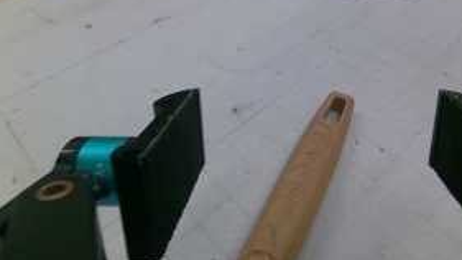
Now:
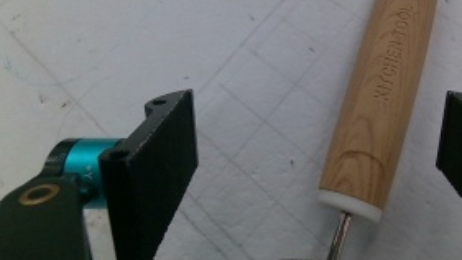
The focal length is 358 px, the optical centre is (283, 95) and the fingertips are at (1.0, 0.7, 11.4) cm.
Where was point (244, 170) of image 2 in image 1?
out of view
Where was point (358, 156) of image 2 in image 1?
[261, 255]
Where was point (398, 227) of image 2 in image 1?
out of view
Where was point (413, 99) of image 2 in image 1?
[312, 218]
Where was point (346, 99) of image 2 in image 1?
[262, 211]
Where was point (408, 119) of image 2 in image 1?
[306, 234]
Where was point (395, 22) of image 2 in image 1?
[306, 158]
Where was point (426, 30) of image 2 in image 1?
[329, 168]
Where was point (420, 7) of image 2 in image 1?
[326, 150]
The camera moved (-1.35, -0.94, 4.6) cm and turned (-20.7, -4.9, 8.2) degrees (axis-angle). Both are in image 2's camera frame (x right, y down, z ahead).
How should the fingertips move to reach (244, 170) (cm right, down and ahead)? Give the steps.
Match in image 1: out of view, so can't triangulate
Estimated depth ≈ 13.4 cm
Right of the camera = (x - centre x) · depth / focal length = (244 - 283) · 13.4 / 358 = -1.5 cm
Down from the camera = (y - centre y) · depth / focal length = (170 - 95) · 13.4 / 358 = 2.8 cm
Offset = (right, down, depth) - fingertips = (-1.5, 2.8, 13.4) - (1.0, 0.7, 11.4) = (-2.5, 2.1, 2.0) cm
Would closing now pinch that exact spot? no
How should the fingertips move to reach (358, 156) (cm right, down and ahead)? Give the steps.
Match in image 1: (261, 255)
Lens distortion: small
With the camera's turn undone = (261, 255) rotated by (20.7, 4.9, -8.2) degrees = (305, 116)
Shift in x = 305 - 358 = -53 px
Pixels from centre = 305 - 283 = 22 px
Depth = (focal length · move right - pixels from centre · move ahead) / shift = (358 · (-1.35) - 22 · 4.6) / (-53) = (-483.3 - 101.2) / (-53) = -584.5 / (-53) = 11.0 cm
Right of the camera = (x - centre x) · depth / focal length = (358 - 283) · 11.0 / 358 = 2.3 cm
Down from the camera = (y - centre y) · depth / focal length = (156 - 95) · 11.0 / 358 = 1.9 cm
Offset = (right, down, depth) - fingertips = (2.3, 1.9, 11.0) - (1.0, 0.7, 11.4) = (1.3, 1.2, -0.4) cm
Would closing now pinch that exact spot? yes
